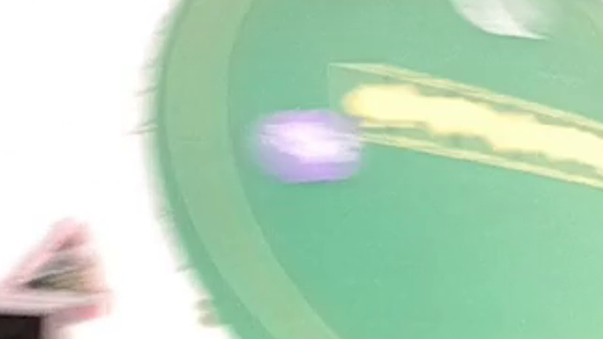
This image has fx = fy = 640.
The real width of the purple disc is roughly 61 millimetres.
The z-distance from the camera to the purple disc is 350 millimetres.
